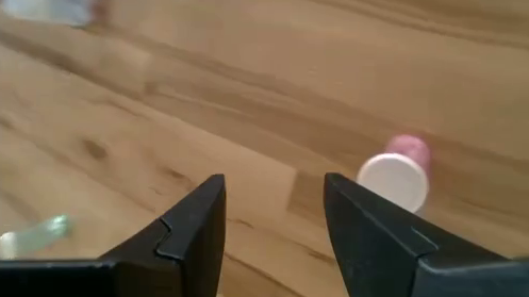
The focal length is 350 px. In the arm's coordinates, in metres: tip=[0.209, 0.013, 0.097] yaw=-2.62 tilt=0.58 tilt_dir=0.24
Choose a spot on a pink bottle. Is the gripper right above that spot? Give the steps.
Pink bottle: at (395, 176)
Going straight down, the gripper lands at: (368, 125)
Gap right in the image ≈ 0.025 m
Gap up in the image ≈ -0.010 m
Image right, in the arm's axes = (cos(yaw), sin(yaw)) = (cos(-2.62), sin(-2.62)) = (-0.867, -0.498)
Image up, in the arm's axes = (-sin(yaw), cos(yaw)) = (0.498, -0.867)
Move = gap right * image right + gap up * image up = 0.025 * (-0.867, -0.498) + (-0.010) * (0.498, -0.867) = (-0.027, -0.004) m
Target = tip + move = (0.209, 0.013) + (-0.027, -0.004) = (0.182, 0.009) m
Length of the move = sqrt((-0.027)^2 + (-0.004)^2) = 0.027 m
Lined up (within 0.02 m)? 0.027 >= 0.02, so no
